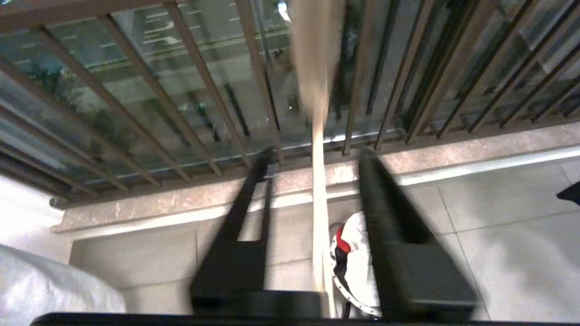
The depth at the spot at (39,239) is 122 cm.
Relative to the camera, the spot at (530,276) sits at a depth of 124 cm.
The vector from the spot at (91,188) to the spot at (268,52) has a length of 102 cm.
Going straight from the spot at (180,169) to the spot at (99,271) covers 70 cm.
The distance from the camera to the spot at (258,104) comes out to 92 cm.
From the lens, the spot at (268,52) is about 74 cm away.
